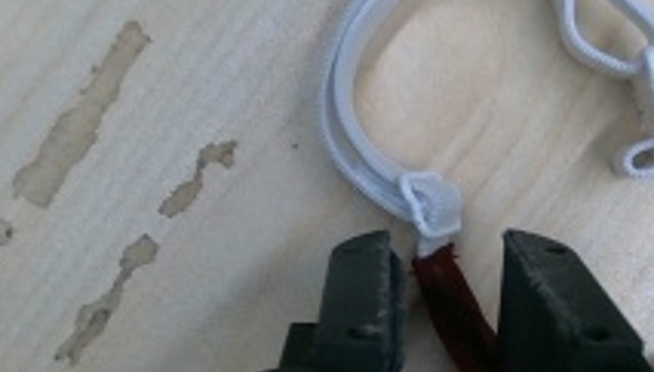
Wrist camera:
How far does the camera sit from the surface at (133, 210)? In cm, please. Approximately 12.7 centimeters.
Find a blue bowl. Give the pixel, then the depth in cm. I don't see the blue bowl anywhere in the frame.
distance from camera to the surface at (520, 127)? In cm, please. Estimated at 11.7 centimeters.
